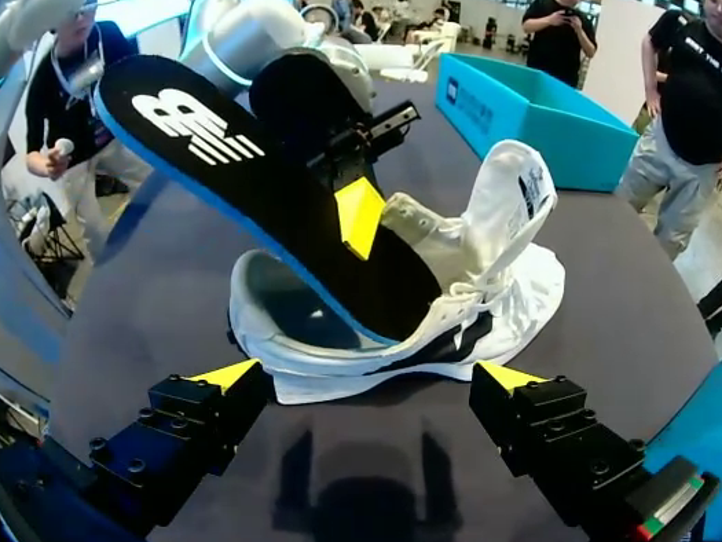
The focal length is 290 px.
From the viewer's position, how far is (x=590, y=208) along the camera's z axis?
36.8 cm

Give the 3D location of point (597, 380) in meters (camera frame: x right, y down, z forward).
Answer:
(0.236, 0.114, 0.204)

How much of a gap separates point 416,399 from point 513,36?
6906mm

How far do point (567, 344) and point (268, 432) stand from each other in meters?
0.29

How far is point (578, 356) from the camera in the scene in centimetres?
22.3

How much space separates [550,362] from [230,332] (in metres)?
0.31

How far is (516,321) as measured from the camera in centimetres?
20.3

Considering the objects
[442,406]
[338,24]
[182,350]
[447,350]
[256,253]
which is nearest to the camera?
[256,253]

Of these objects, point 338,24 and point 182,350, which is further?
point 338,24

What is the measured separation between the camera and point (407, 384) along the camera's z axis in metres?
0.22

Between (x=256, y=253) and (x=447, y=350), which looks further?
(x=447, y=350)

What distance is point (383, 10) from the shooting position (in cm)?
397.4

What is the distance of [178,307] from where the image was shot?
0.879 feet

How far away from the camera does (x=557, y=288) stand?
0.22 metres

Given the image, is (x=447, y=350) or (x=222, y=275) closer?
(x=447, y=350)

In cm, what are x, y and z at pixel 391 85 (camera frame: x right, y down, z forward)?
(8.5, -53.7, 71.6)

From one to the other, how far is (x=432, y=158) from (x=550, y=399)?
0.43 m

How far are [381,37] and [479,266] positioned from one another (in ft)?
16.70

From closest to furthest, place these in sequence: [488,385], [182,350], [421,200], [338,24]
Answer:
[488,385], [182,350], [421,200], [338,24]

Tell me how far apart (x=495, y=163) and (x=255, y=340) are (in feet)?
0.60

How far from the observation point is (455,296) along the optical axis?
163mm

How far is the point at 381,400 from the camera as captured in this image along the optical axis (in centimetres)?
21.6

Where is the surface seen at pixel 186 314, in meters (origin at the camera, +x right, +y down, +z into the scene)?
(-0.184, 0.047, 0.263)
